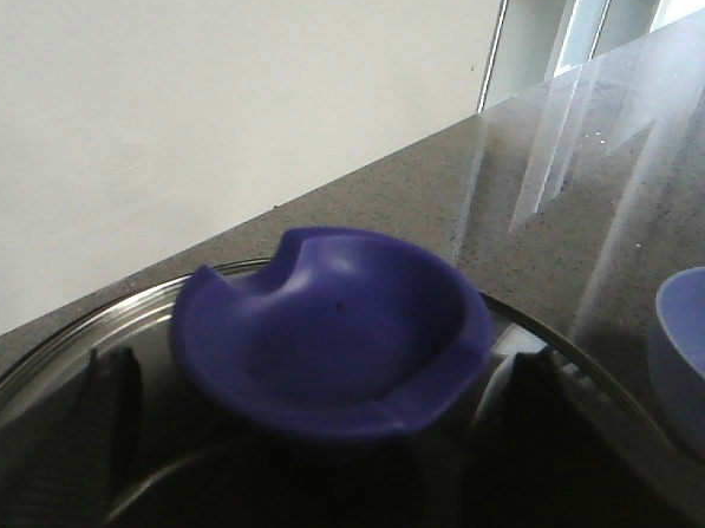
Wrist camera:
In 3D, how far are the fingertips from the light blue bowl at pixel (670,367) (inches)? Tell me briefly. approx 10.3 in
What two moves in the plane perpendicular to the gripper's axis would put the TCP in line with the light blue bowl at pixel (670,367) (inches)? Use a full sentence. Move the gripper 7.1 in to the right and 4.0 in down.
